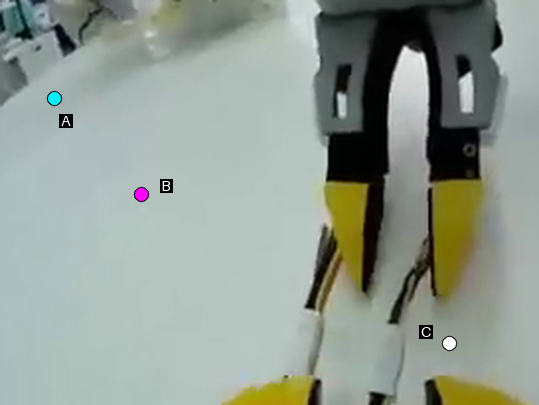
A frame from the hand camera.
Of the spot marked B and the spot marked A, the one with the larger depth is the spot marked A.
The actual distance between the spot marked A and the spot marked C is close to 80.0 centimeters.
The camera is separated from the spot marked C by 15.8 centimeters.
